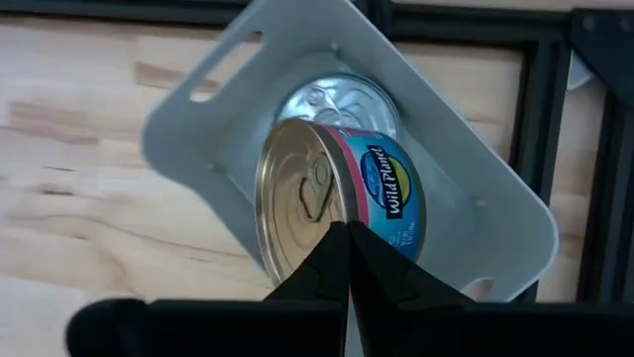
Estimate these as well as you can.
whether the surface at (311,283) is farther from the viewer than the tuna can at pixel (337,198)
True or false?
False
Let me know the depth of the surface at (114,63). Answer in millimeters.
Roughly 272 millimetres
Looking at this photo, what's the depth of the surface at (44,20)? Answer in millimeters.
Roughly 280 millimetres
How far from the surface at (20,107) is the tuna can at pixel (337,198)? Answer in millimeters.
Roughly 326 millimetres
